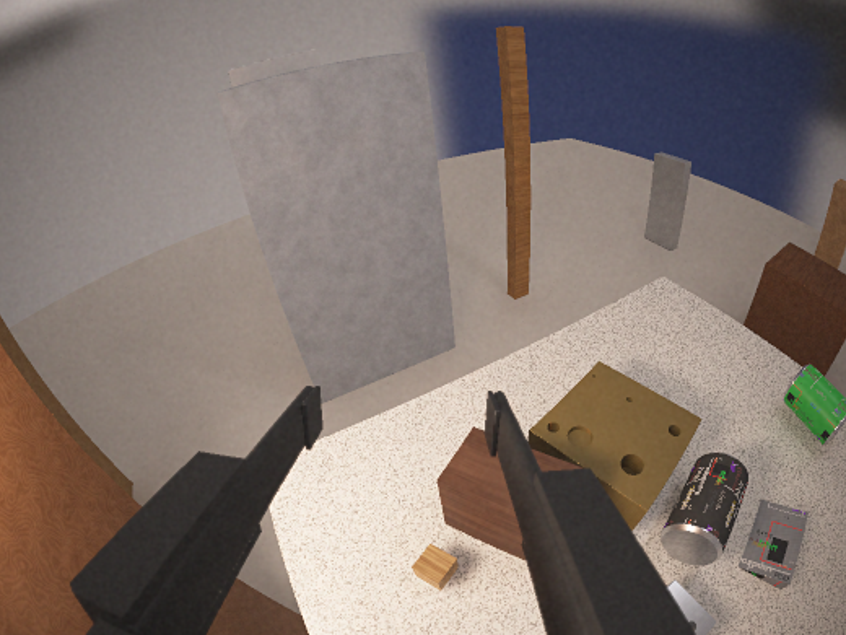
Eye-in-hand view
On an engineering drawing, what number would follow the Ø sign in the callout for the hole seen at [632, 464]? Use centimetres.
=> about 2.7 centimeters
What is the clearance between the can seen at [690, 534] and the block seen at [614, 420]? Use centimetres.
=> about 1.9 centimeters
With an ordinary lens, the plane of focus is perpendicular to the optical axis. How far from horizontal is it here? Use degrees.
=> about 54 degrees
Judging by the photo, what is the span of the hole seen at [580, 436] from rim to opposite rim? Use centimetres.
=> about 2.9 centimeters
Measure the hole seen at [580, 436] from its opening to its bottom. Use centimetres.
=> about 0.8 centimeters
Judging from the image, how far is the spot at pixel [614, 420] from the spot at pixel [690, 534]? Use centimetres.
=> about 15.9 centimeters
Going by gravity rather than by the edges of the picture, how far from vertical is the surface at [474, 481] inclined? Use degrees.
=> about 90 degrees
